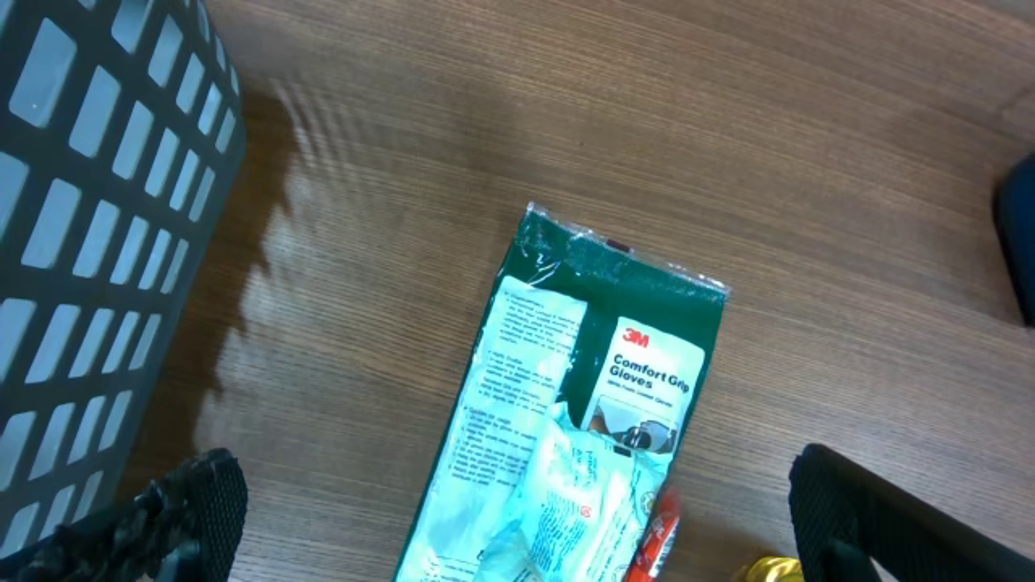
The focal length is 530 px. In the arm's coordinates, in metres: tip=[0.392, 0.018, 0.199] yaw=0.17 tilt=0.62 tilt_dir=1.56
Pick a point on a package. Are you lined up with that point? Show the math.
Package: pixel (594, 341)
Where the gripper would land, going straight down: (472, 405)
Error right in the image ≈ 0.068 m
Error up in the image ≈ 0.036 m
Image right, in the arm's axes = (cos(yaw), sin(yaw)) = (cos(0.17), sin(0.17)) = (0.986, 0.169)
Image up, in the arm's axes = (-sin(yaw), cos(yaw)) = (-0.169, 0.986)
Move = error right × image right + error up × image up = 0.068 × (0.986, 0.169) + 0.036 × (-0.169, 0.986) = (0.061, 0.047) m
New position = tip + move = (0.392, 0.018) + (0.061, 0.047) = (0.453, 0.065) m
Distance to move = √(0.061² + 0.047²) = 0.077 m
Lined up (within 0.02 m)? 0.077 ≥ 0.02, so no
